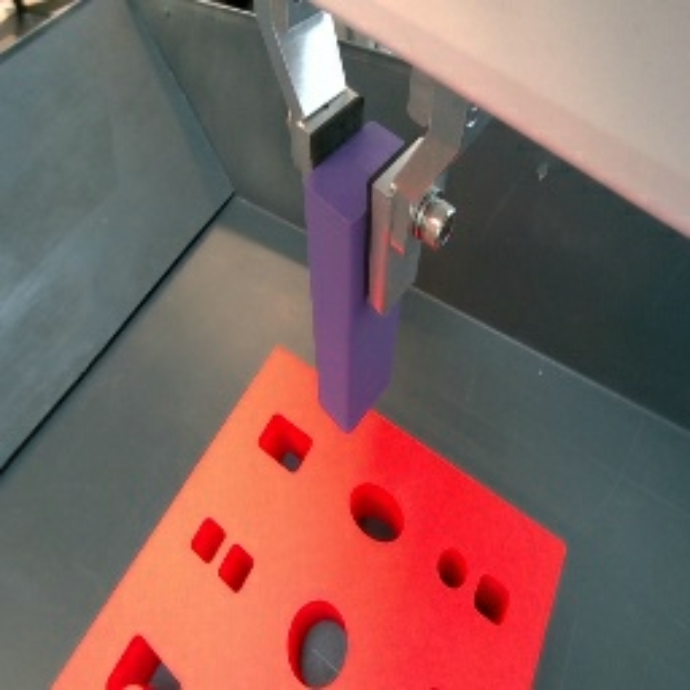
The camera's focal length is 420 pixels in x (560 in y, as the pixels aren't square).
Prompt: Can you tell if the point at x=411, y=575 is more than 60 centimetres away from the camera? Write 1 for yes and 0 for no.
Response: 0

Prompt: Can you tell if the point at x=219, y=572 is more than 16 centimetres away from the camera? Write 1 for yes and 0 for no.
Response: 1

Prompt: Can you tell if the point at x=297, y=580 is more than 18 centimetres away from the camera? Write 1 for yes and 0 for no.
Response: 1

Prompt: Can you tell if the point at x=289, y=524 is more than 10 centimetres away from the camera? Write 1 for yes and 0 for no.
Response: 1

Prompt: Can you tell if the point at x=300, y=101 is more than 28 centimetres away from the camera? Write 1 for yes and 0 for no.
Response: 0

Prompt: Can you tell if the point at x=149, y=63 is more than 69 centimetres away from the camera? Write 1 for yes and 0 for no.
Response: 0

